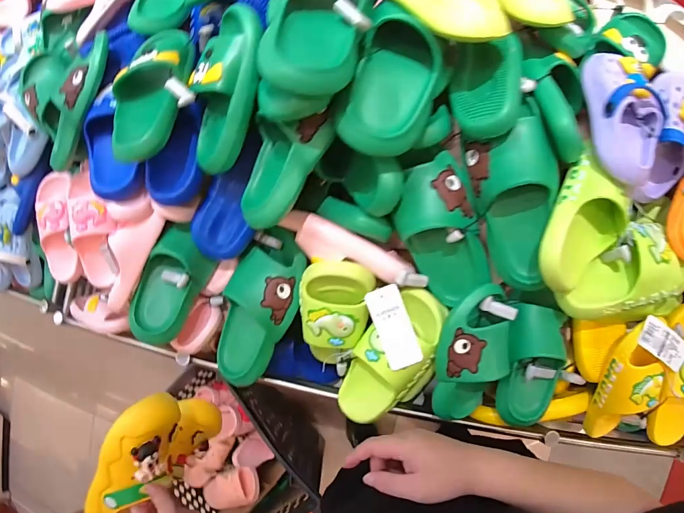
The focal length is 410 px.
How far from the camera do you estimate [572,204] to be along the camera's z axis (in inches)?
15.08

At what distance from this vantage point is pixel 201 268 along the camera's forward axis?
0.542m

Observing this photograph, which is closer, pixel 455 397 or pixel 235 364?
pixel 455 397

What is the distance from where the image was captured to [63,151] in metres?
0.476

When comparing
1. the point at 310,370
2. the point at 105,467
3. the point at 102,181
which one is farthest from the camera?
the point at 310,370

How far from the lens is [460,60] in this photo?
0.416 metres

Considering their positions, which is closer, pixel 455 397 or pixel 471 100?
pixel 471 100

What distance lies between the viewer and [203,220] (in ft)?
1.659

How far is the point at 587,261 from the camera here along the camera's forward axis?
417 mm

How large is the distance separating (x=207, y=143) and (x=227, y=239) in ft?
0.419

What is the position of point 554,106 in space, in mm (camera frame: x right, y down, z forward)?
(224, -166, 375)

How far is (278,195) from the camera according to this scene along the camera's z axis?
1.407 ft

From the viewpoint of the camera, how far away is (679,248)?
0.371 metres

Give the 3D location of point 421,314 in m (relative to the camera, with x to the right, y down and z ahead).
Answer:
(0.099, 0.070, 0.498)

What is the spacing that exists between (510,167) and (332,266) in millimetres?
230

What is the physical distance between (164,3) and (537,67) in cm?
49.7

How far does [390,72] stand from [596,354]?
1.406 feet

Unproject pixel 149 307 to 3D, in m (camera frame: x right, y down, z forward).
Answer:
(-0.273, 0.067, 0.535)

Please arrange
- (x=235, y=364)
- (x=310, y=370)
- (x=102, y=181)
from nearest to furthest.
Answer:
(x=102, y=181), (x=235, y=364), (x=310, y=370)

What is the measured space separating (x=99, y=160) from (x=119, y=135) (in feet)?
0.338

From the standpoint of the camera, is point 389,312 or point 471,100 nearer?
point 471,100

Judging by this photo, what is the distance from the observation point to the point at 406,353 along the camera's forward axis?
0.462 meters

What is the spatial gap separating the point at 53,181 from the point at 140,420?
0.454 meters
